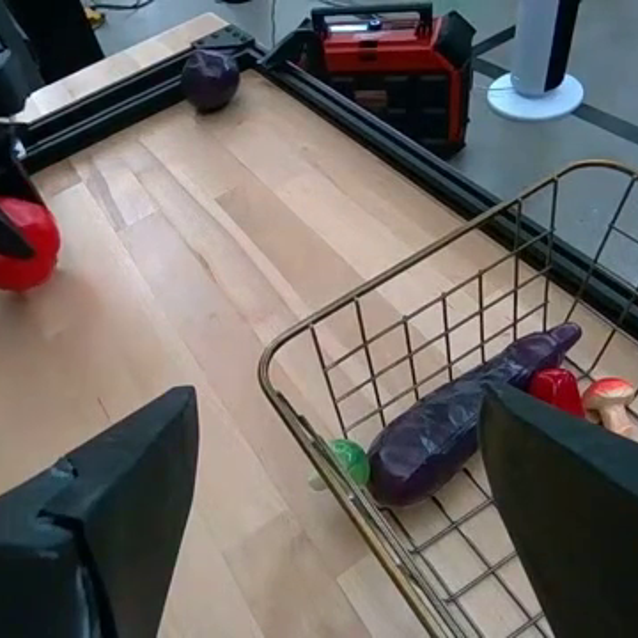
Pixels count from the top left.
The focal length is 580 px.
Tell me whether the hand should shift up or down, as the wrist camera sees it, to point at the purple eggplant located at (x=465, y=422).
The gripper should go down.
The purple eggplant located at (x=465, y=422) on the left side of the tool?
nope
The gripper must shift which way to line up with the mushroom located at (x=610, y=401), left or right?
It's right for the mushroom located at (x=610, y=401).
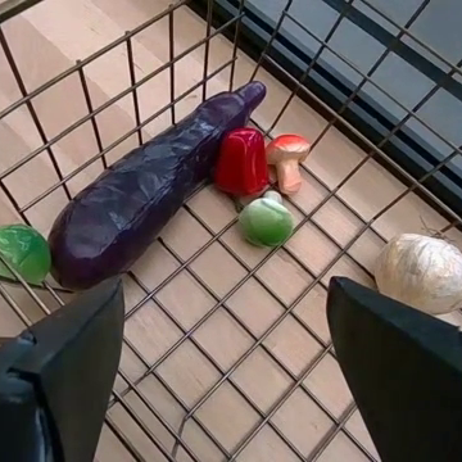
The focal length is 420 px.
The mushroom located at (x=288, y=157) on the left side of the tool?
nope
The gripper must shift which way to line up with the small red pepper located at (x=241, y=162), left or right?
It's right for the small red pepper located at (x=241, y=162).
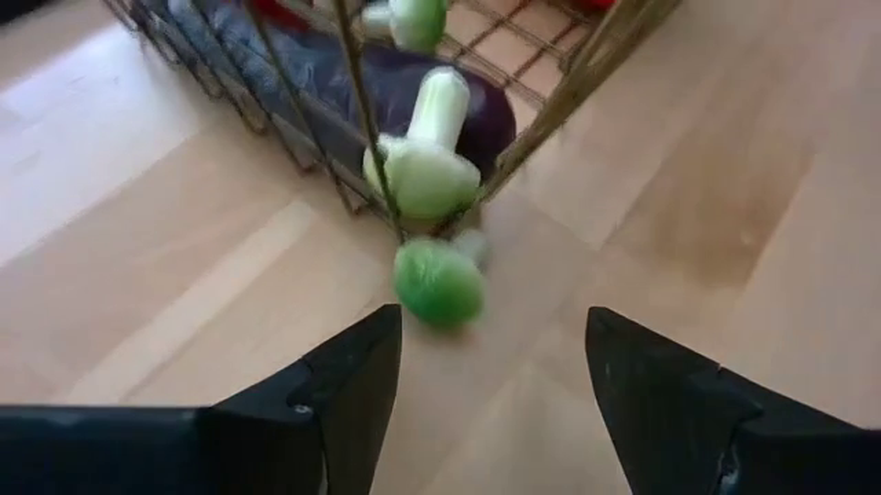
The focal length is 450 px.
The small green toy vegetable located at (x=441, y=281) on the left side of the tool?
yep
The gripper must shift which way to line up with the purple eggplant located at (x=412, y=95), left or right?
It's left for the purple eggplant located at (x=412, y=95).
